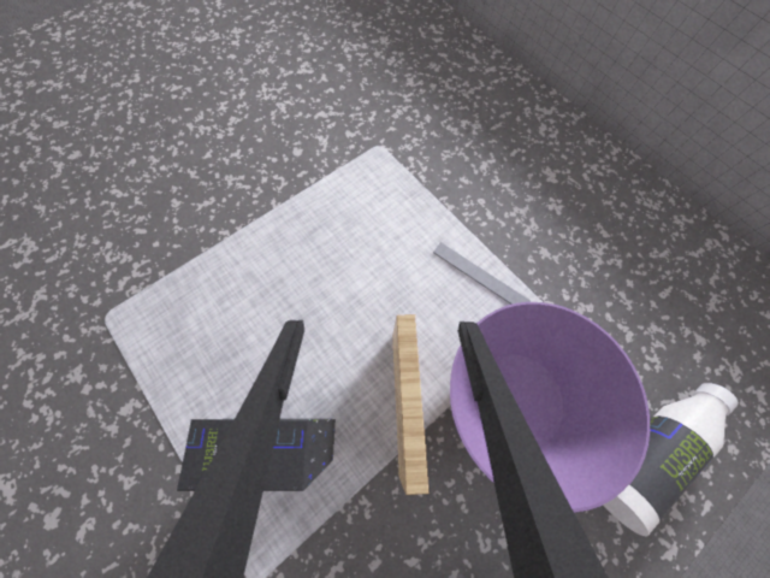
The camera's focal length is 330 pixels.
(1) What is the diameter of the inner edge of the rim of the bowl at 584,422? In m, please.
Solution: Approx. 0.170 m
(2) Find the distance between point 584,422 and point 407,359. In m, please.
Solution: Approx. 0.197 m
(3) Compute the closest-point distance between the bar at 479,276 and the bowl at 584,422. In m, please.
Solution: Approx. 0.041 m
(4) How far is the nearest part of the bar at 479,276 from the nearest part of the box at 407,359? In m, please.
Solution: Approx. 0.104 m
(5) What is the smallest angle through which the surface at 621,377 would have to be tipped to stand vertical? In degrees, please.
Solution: Approx. 24 deg
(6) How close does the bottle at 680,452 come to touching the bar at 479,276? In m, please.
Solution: Approx. 0.159 m
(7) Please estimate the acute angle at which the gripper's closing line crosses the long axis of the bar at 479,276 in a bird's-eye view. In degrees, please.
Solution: Approx. 37 deg
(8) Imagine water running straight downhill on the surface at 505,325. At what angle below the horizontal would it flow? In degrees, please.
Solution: Approx. 61 deg
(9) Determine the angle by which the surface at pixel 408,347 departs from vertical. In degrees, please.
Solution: Approx. 90 deg
